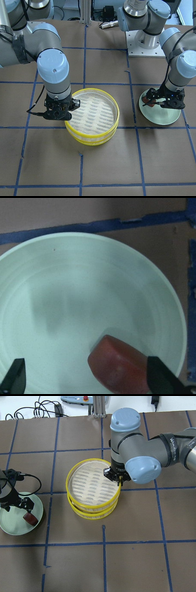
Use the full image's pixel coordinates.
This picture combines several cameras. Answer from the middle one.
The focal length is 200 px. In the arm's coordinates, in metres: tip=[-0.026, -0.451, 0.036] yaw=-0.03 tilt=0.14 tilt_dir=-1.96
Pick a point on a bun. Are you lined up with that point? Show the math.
Bun: at (119, 368)
Where the gripper would land: (83, 338)
Gap right in the image ≈ 0.031 m
Gap up in the image ≈ -0.014 m
Image right, in the arm's axes = (cos(yaw), sin(yaw)) = (cos(-0.03), sin(-0.03)) = (1.000, -0.030)
Image up, in the arm's axes = (-sin(yaw), cos(yaw)) = (0.030, 1.000)
Move = gap right × image right + gap up × image up = 0.031 × (1.000, -0.030) + (-0.014) × (0.030, 1.000) = (0.031, -0.015) m
Target = tip + move = (-0.026, -0.451) + (0.031, -0.015) = (0.005, -0.466) m
Length of the move = √(0.031² + (-0.015)²) = 0.034 m
Lined up (within 0.02 m)? 0.034 ≥ 0.02, so no
